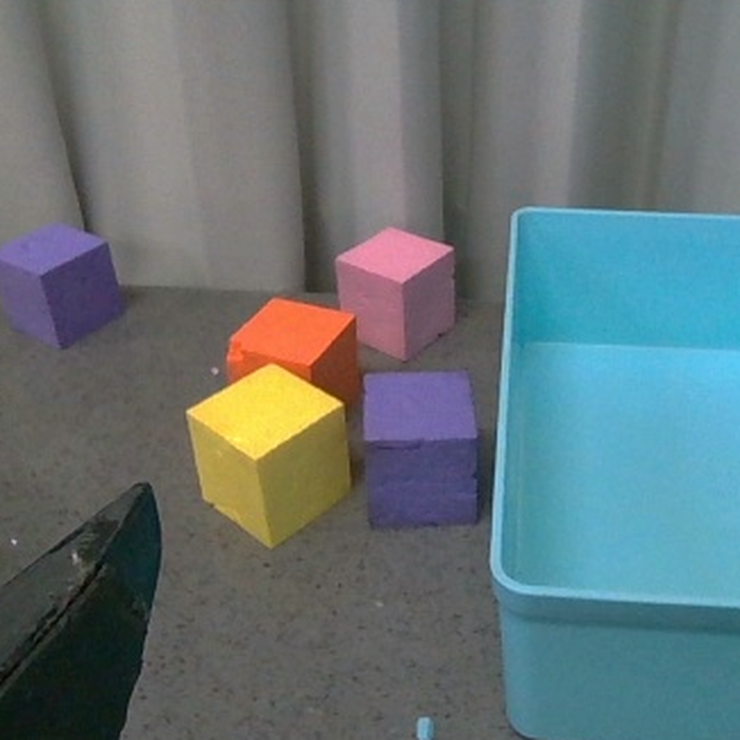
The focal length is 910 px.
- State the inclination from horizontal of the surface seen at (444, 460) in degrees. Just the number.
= 87
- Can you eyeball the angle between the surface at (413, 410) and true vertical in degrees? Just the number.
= 89
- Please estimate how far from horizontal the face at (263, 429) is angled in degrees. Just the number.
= 2
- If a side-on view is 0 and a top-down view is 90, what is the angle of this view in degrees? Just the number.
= 34
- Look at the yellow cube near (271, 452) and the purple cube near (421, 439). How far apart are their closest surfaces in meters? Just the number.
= 0.01
